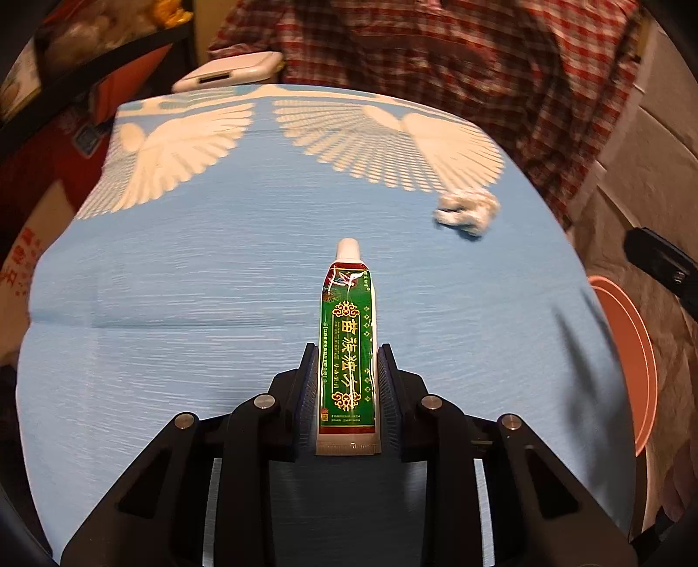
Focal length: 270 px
Input: If I'm looking through this camera, how far away is the spot at pixel (419, 93) in inches?
Output: ~18.5 inches.
Input: If I'm looking through this camera, how far away is the spot at pixel (213, 326) in inches?
Output: ~4.9 inches.
Input: If I'm looking through this camera, how far away is the spot at pixel (274, 328) in inches?
Output: ~5.1 inches.
Input: If I'm looking through this camera, how far away is the spot at pixel (399, 224) in inches?
Output: ~7.2 inches.
